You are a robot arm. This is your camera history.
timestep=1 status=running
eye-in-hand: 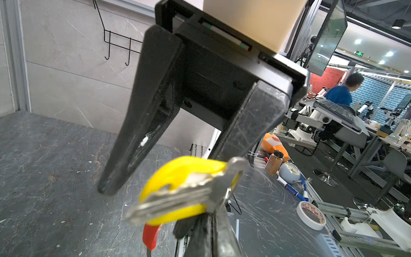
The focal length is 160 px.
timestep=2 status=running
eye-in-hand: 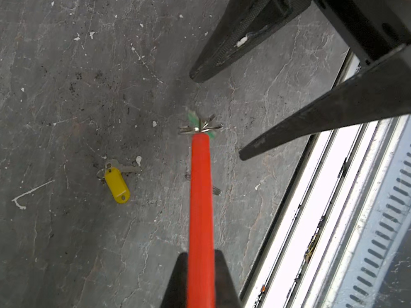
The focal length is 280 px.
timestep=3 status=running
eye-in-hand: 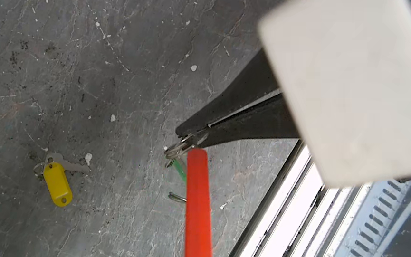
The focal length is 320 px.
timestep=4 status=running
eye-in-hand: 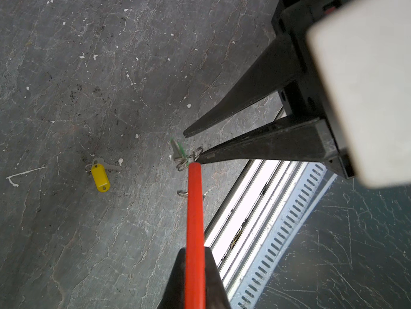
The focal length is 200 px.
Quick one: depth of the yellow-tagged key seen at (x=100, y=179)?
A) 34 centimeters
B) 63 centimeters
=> A
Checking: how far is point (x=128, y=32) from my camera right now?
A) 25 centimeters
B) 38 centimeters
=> B
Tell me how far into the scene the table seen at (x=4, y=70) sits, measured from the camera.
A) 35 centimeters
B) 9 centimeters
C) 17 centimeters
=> A
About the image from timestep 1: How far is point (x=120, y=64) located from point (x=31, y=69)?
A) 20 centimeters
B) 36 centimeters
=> B
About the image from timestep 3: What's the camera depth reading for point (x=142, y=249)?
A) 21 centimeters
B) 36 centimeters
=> B
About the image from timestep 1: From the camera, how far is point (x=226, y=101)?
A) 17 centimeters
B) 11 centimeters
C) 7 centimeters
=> B
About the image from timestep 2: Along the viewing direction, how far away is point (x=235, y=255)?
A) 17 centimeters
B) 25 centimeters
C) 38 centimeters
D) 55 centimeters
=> C
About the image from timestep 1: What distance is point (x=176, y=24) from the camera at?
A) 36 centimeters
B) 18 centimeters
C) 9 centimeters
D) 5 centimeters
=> C
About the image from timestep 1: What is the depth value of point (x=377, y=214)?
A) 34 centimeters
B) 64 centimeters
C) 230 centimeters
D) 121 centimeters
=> B
